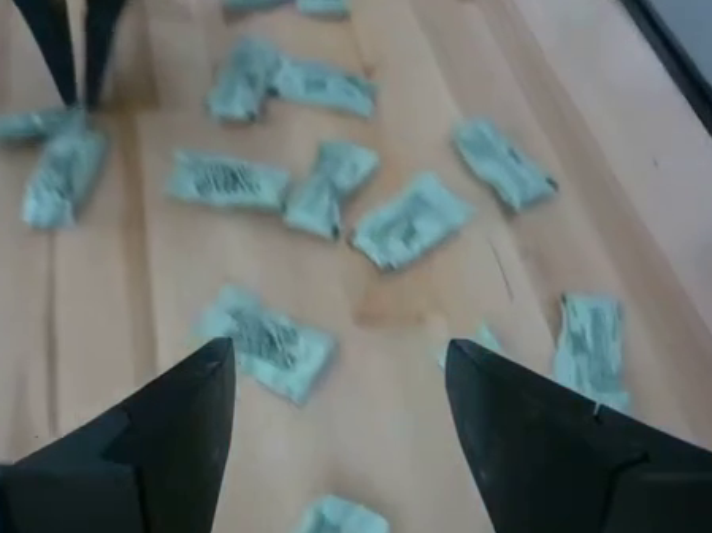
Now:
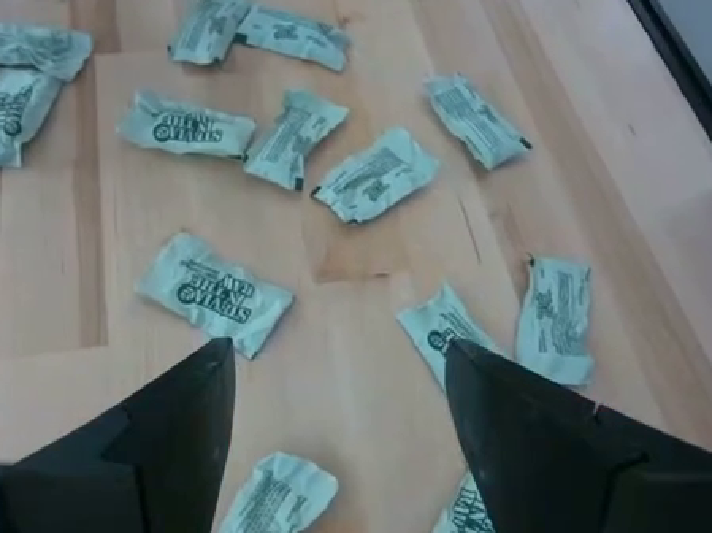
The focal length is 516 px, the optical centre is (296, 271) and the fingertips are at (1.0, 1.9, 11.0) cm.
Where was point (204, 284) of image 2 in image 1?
[251, 333]
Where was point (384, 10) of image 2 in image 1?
[406, 56]
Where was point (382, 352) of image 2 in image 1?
[424, 395]
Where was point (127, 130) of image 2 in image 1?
[171, 186]
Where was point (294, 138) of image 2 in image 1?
[329, 187]
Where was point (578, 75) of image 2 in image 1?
[597, 111]
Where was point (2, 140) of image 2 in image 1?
[55, 200]
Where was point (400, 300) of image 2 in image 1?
[438, 342]
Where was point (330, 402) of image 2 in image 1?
[376, 445]
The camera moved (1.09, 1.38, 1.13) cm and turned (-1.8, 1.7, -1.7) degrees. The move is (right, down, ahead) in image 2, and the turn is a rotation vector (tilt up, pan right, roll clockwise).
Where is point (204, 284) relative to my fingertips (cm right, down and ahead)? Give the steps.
In image 1: (251, 333)
Lens distortion: small
Corrected for the turn = (251, 333) rotated by (1.8, -1.7, 1.7) degrees = (234, 315)
Parallax in y = 315 - 284 = 31 px
Pixels from centre = 315 - 271 = 44 px
Depth = (focal length · move down - pixels from centre · move ahead) / parallax = (516 · 1.38 - 44 · 1.13) / 31 = (712.08 - 49.72) / 31 = 662.36 / 31 = 21.4 cm
Right of the camera = (x - centre x) · depth / focal length = (204 - 296) · 21.4 / 516 = -3.8 cm
Down from the camera = (y - centre y) · depth / focal length = (284 - 271) · 21.4 / 516 = 0.5 cm
From the fingertips = (right, down, depth) - fingertips = (-3.8, 0.5, 21.4) - (1.0, 1.9, 11.0) = (-4.8, -1.4, 10.4) cm
Would the fingertips close on that exact spot? no
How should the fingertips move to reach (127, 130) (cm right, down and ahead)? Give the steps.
In image 1: (171, 186)
Lens distortion: small
Corrected for the turn = (171, 186) rotated by (1.8, -1.7, 1.7) degrees = (157, 165)
Parallax in y = 165 - 130 = 35 px
Pixels from centre = 165 - 271 = -106 px
Depth = (focal length · move down - pixels from centre · move ahead) / parallax = (516 · 1.38 - (-106) · 1.13) / 35 = (712.08 - (-119.78)) / 35 = 831.86 / 35 = 23.8 cm
Right of the camera = (x - centre x) · depth / focal length = (127 - 296) · 23.8 / 516 = -7.8 cm
Down from the camera = (y - centre y) · depth / focal length = (130 - 271) · 23.8 / 516 = -6.5 cm
From the fingertips = (right, down, depth) - fingertips = (-7.8, -6.5, 23.8) - (1.0, 1.9, 11.0) = (-8.8, -8.4, 12.8) cm
Would the fingertips close on that exact spot? no
